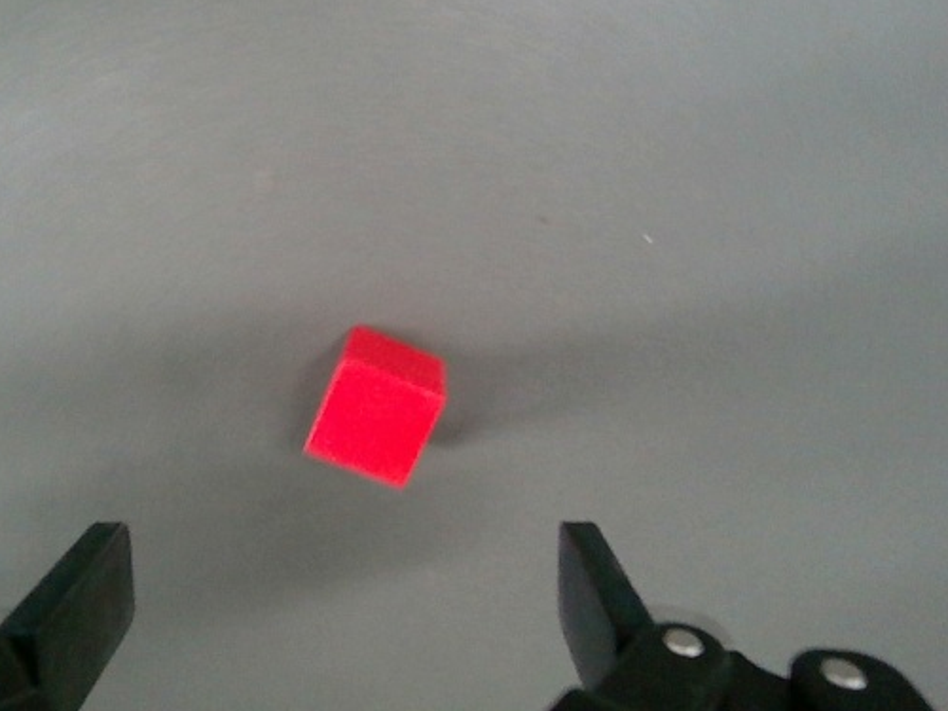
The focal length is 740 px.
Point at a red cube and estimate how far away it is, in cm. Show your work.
Pixel: (383, 401)
Opposite edges: (356, 471), (406, 346)
Apparent size = sqrt((406 - 356)^2 + (471 - 346)^2) = 135 px
Real size: about 4.3 cm
Distance = focal length * real size / apparent size = 740 * 4.3 / 135 = 23.6 cm
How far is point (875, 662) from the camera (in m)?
0.096
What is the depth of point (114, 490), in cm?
26.2
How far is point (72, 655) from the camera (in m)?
0.124
